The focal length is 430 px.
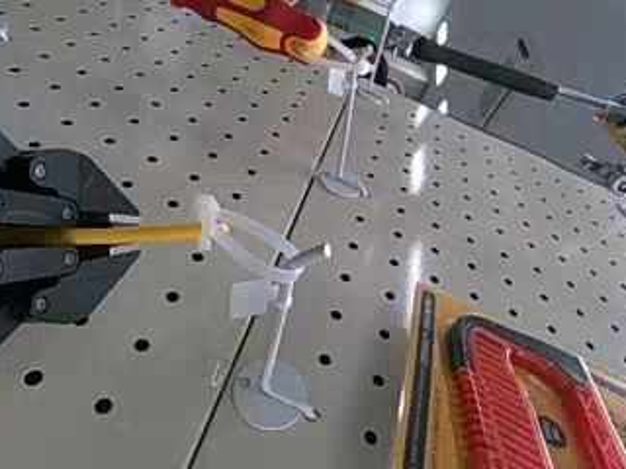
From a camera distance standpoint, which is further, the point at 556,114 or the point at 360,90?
the point at 556,114

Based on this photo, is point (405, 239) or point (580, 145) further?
point (580, 145)

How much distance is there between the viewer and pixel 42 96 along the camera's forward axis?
274 mm

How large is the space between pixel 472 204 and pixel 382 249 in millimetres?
126

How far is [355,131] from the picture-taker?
0.383 m

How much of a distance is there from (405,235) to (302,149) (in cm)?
10.6

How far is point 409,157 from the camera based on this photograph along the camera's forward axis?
15.15 inches

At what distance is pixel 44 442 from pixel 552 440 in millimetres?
205

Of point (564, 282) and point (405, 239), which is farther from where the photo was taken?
point (564, 282)

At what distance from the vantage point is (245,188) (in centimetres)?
28.2

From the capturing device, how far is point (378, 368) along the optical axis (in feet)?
0.719

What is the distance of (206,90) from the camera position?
1.139ft

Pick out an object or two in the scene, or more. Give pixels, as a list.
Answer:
- hook (280, 313)
- yellow handle (163, 235)

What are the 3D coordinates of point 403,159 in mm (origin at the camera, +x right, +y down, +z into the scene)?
(81, -67, 379)

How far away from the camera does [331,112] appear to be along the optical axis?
394 millimetres

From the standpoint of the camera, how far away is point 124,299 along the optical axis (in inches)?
7.84

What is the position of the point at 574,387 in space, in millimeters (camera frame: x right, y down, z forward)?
(123, 73, 200)

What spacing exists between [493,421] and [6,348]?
0.197 metres
